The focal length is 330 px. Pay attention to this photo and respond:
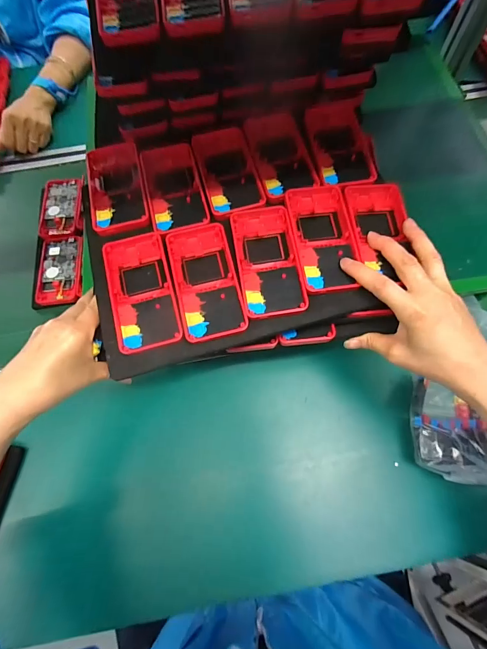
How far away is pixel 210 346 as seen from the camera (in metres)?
0.329

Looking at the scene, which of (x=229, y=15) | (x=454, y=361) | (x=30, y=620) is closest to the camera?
(x=454, y=361)

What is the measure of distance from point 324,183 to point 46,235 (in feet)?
1.539

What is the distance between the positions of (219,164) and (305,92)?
0.144 meters

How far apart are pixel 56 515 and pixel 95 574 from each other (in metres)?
0.113

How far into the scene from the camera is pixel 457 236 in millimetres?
454

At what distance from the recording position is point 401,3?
34.2 cm

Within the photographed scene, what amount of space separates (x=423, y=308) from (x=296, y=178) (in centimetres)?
20.4

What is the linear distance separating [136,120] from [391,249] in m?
0.358

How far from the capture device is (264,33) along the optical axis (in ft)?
1.150

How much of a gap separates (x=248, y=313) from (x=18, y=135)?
661 millimetres

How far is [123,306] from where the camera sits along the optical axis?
332 millimetres

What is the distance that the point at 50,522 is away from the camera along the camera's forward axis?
471 mm

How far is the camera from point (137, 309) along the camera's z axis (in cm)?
33.2

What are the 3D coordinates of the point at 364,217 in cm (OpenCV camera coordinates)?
(13.8, -12.2, 38.7)

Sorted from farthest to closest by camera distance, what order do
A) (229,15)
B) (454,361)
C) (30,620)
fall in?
(30,620) → (229,15) → (454,361)

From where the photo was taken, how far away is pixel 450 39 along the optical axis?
62.7cm

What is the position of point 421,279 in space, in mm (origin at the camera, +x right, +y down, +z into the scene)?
(168, -42, 319)

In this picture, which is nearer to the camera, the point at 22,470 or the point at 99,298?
the point at 99,298

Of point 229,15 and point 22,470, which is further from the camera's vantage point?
point 22,470

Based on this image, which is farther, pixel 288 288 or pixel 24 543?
pixel 24 543

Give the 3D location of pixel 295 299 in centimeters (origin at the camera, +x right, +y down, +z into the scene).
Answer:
(5.2, -2.5, 33.6)

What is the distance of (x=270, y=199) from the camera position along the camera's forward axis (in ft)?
1.238
